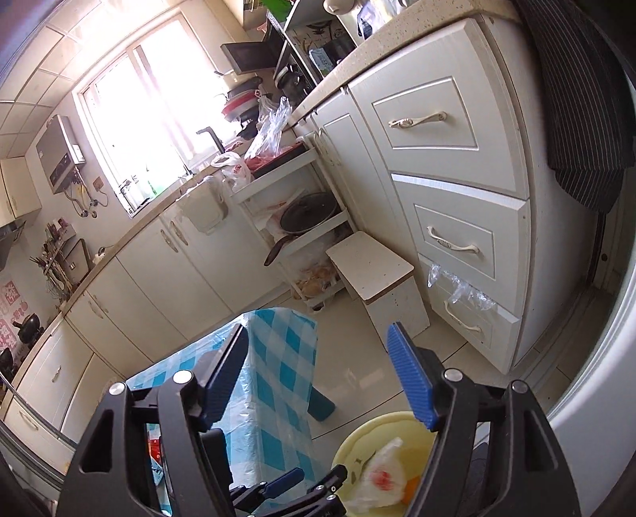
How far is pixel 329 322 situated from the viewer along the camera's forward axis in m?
1.006

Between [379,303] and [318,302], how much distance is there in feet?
1.412

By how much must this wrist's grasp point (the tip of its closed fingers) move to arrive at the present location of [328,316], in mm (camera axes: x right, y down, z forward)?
(41, 180, 912)

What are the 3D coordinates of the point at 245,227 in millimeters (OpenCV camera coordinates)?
(-344, -185, 1109)

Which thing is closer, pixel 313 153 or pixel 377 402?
pixel 377 402

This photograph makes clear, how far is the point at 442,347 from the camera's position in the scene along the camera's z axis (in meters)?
0.660

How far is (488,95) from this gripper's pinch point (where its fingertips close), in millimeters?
283

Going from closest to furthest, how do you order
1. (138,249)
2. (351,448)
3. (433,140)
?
(433,140)
(351,448)
(138,249)

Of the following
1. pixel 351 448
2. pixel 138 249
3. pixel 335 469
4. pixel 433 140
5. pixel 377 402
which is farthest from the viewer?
pixel 138 249

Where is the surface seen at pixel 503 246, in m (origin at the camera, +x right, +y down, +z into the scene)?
(0.269, -0.029, 0.280)

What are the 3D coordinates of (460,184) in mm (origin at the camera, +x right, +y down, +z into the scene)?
(218, -126, 314)

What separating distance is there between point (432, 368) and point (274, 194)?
3.578 feet

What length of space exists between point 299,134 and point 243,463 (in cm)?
107.0

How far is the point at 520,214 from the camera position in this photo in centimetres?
22.2

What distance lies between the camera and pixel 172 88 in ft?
3.767

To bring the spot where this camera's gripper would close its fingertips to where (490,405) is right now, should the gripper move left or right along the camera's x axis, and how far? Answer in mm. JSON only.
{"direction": "right", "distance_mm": 58}

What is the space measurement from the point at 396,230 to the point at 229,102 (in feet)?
3.749

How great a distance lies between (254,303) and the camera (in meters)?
1.282

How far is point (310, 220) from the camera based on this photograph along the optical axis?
39.16 inches

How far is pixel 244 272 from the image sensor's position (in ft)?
3.924

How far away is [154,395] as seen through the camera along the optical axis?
6.3 cm

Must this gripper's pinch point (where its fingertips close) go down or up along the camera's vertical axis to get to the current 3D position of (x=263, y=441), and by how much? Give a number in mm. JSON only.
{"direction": "down", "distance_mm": 199}

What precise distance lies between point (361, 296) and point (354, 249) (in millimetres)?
254

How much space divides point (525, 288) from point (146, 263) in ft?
4.688

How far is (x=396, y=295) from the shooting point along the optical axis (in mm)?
670

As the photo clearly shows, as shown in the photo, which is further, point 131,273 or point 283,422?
point 131,273
